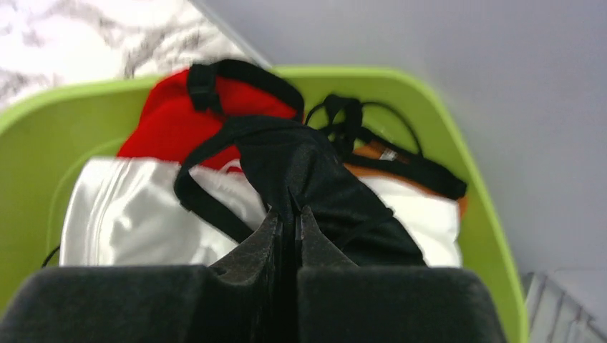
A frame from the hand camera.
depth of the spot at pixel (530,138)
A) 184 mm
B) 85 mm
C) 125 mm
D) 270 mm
D
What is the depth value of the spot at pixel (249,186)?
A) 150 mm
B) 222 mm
B
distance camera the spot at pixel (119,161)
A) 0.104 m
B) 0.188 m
B
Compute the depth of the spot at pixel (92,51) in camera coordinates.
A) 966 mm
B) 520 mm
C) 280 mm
C
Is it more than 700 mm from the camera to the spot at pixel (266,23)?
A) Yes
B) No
B
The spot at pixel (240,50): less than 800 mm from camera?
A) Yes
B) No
A
